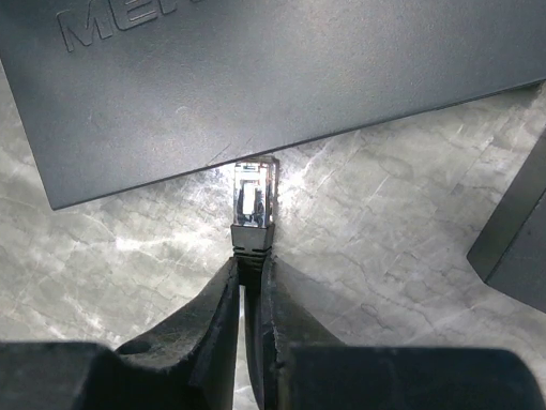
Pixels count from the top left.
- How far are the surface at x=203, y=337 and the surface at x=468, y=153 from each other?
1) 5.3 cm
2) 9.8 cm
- 2)
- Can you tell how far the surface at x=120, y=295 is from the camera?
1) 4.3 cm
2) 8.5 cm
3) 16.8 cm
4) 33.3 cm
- 3)
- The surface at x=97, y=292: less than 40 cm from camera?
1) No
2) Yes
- 2)
